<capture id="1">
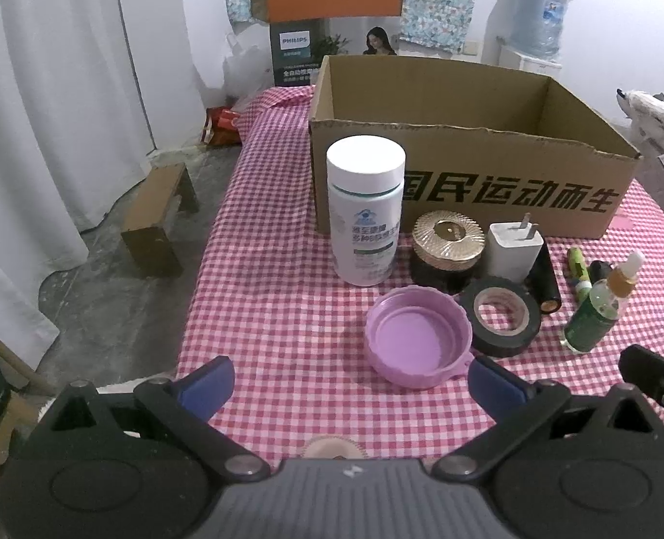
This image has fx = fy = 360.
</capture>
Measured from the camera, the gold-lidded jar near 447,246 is 24.7 cm away.
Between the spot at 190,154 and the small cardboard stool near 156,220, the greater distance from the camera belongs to the spot at 190,154.
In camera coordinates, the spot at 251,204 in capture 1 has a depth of 35.1 cm.
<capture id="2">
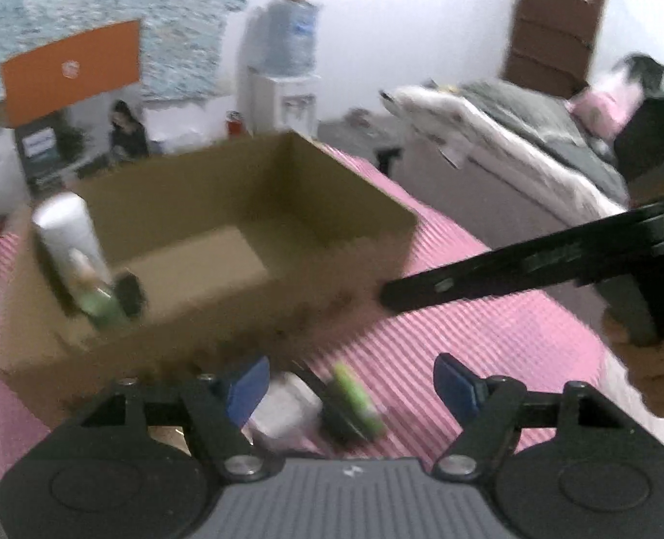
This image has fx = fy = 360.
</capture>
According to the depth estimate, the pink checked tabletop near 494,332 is 33.3 cm from the camera.
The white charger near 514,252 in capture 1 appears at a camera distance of 24.2 cm.
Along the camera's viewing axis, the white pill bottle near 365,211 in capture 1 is 22.2 cm out.
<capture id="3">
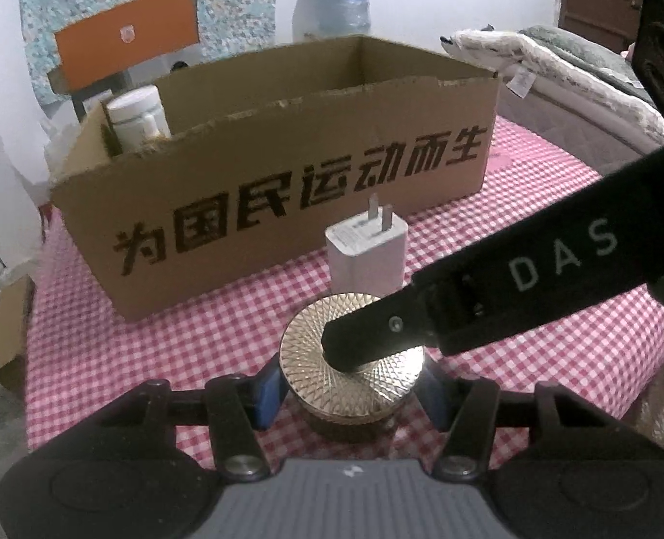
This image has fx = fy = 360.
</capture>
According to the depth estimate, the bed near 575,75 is 49.5 cm from the camera.
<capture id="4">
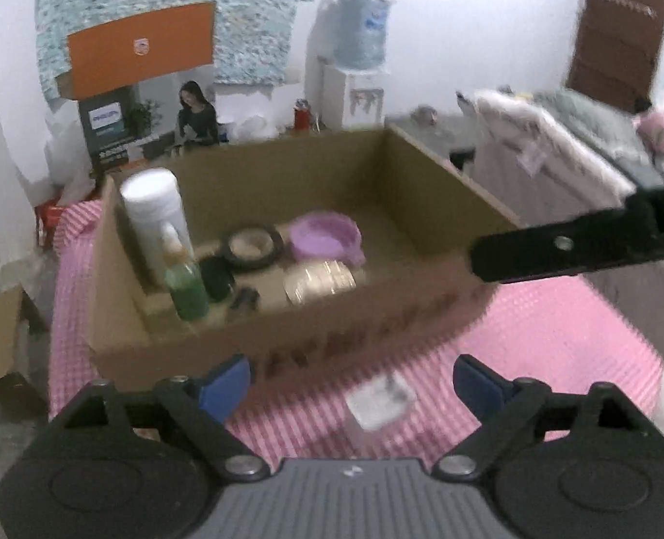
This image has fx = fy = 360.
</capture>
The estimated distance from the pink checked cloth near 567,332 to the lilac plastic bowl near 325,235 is 28.3 cm.
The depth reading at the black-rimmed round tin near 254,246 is 37.6 cm.
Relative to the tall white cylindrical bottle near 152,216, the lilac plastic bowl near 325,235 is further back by 10.8 cm.
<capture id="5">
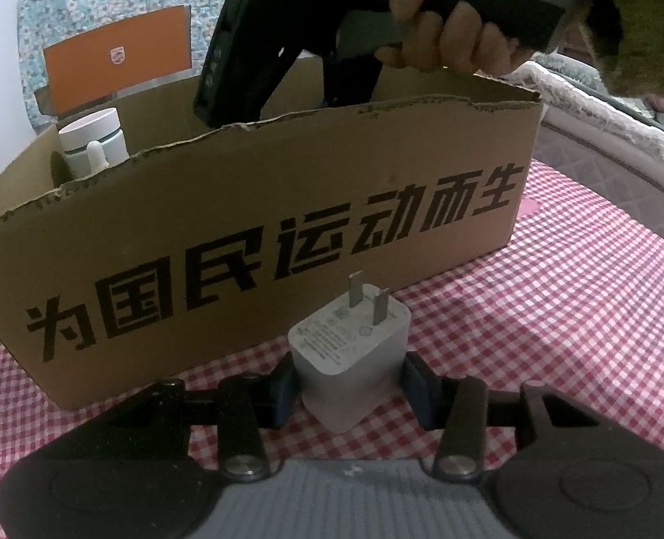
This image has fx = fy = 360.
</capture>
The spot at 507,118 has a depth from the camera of 16.2 cm.
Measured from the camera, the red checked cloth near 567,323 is 18.6 cm away.
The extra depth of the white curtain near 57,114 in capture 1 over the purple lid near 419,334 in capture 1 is 58.7 cm.
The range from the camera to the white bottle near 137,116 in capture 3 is 26.8 cm.
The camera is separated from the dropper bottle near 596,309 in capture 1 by 19.1 cm.
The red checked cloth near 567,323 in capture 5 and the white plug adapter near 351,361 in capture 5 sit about 15.3 cm from each other.
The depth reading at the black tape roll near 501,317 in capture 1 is 24.2 cm.
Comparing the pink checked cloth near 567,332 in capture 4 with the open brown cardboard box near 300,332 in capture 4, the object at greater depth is the pink checked cloth.
